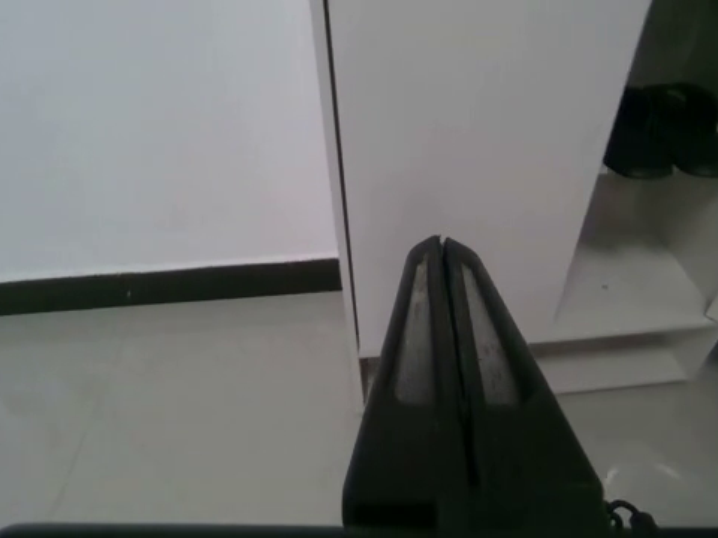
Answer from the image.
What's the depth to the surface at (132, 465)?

Approximately 613 millimeters.

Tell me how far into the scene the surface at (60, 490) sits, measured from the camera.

Maybe 599 millimeters.

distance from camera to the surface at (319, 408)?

Around 648 millimeters.

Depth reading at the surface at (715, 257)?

Depth: 554 millimeters.

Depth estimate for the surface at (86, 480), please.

It's 605 millimeters away.

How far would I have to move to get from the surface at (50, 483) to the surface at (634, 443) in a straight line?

Best guess: 709 millimeters.

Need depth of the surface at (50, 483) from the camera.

Around 607 millimeters.

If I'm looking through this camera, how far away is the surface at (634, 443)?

Approximately 582 millimeters.

